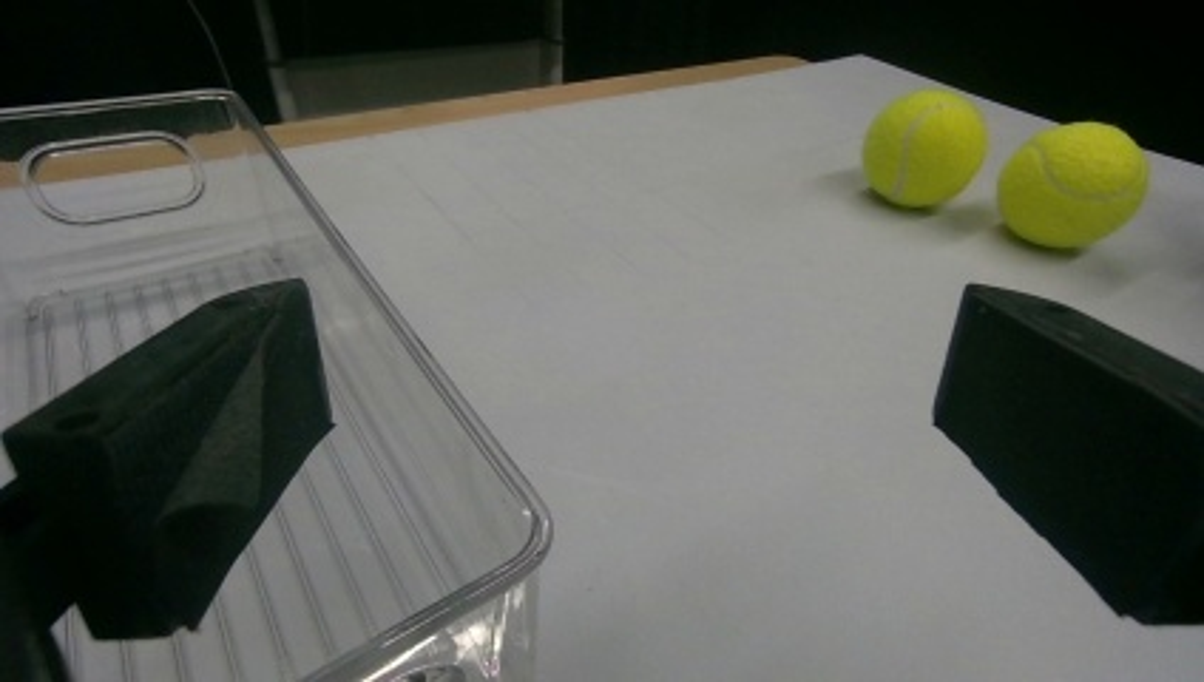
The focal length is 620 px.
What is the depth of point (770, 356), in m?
0.253
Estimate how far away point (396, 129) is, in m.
0.430
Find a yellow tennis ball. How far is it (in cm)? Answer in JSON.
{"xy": [1077, 171], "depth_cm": 30.6}
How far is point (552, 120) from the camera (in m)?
0.448
